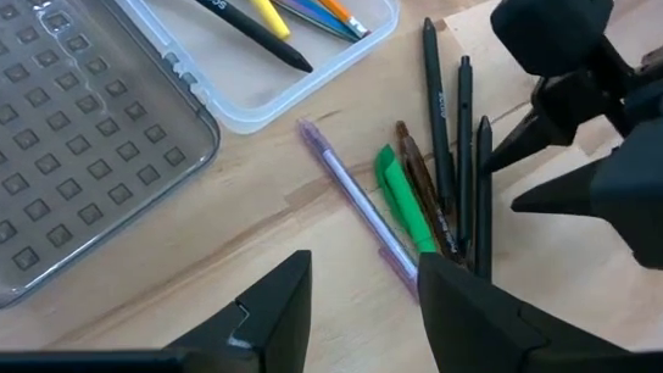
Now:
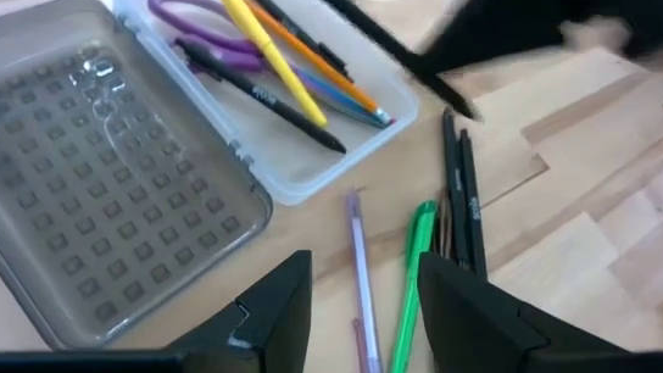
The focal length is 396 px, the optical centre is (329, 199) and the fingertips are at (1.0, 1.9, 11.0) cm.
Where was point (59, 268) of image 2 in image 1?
out of view
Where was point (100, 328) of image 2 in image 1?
[19, 279]
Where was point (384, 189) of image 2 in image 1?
[356, 114]
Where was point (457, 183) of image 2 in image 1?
[441, 109]
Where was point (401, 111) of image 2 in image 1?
[378, 21]
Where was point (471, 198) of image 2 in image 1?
[456, 125]
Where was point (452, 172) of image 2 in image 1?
[435, 96]
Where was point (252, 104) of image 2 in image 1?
[197, 9]
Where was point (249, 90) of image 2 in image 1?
out of view
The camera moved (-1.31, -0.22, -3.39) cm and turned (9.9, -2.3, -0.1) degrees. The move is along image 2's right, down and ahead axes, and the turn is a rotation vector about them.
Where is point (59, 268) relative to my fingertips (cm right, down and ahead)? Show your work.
Match in image 1: out of view, so can't triangulate
Depth by eye ≈ 22.3 cm
Right of the camera ≈ -15.5 cm
Down from the camera ≈ 4.0 cm
Offset = (right, down, depth) - fingertips = (-15.5, 4.0, 22.3) - (1.0, 1.9, 11.0) = (-16.5, 2.1, 11.3) cm
Would closing now pinch that exact spot? no
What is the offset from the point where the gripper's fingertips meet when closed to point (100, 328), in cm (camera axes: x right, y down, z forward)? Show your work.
Match in image 1: (19, 279)
Lens distortion: small
With the camera's turn undone = (19, 279) rotated by (-9.9, 2.3, 0.1) degrees = (29, 349)
Parallax in x = 29 - 100 = -71 px
Pixels from centre = 29 - 329 = -300 px
Depth = (focal length × move right - pixels from centre × move ahead) / parallax = (396 × (-1.31) - (-300) × (-3.39)) / (-71) = (-518.76 - 1017) / (-71) = -1535.76 / (-71) = 21.6 cm
Right of the camera ≈ -12.6 cm
Down from the camera ≈ 7.2 cm
Offset = (right, down, depth) - fingertips = (-12.6, 7.2, 21.6) - (1.0, 1.9, 11.0) = (-13.6, 5.3, 10.6) cm
Would closing now pinch that exact spot? no
